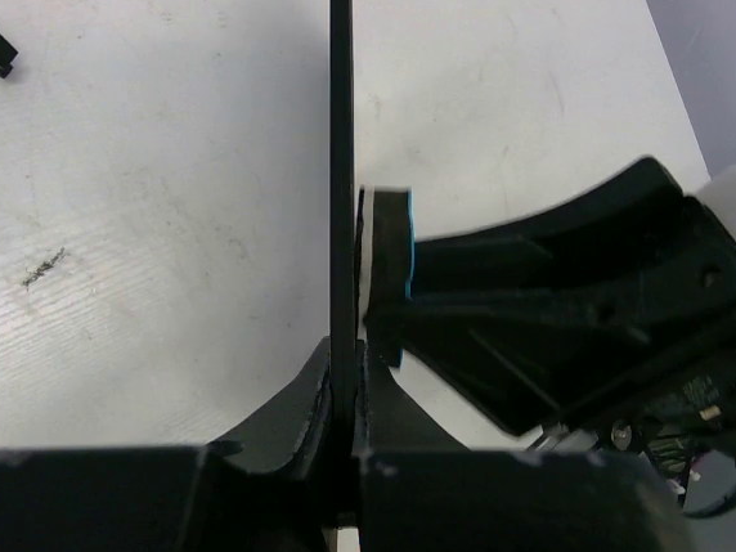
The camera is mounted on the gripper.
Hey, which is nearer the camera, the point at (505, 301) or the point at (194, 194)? The point at (505, 301).
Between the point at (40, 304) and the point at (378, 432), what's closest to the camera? The point at (378, 432).
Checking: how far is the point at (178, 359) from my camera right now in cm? 30.5 centimeters.
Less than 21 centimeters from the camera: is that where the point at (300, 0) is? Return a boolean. False
